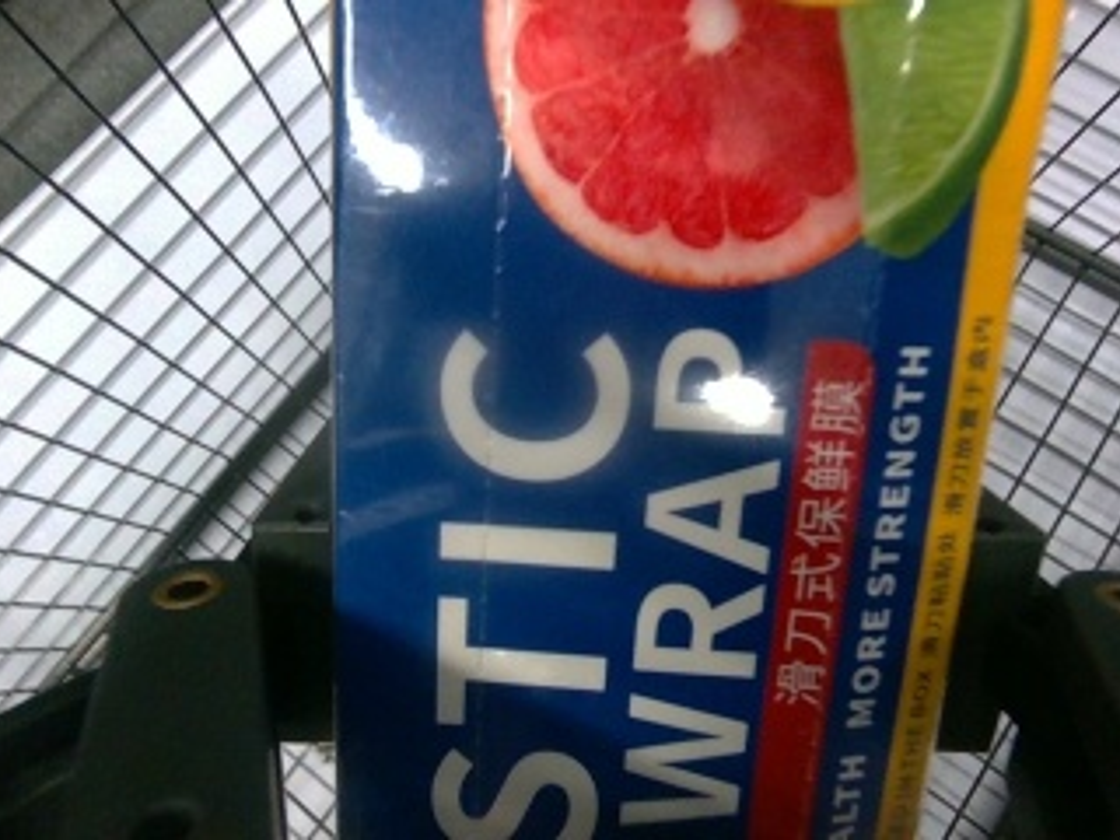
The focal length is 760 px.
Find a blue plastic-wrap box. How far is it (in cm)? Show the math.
Pixel: (666, 435)
Edge pixels: (334, 419), (992, 419)
Apparent size = 992 - 334 = 658 px
Real size ≈ 4.6 cm
Depth = focal length · real size / apparent size = 760 · 4.6 / 658 = 5.3 cm
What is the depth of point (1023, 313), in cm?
20.6
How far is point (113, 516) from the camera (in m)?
0.185
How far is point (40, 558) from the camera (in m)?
0.170
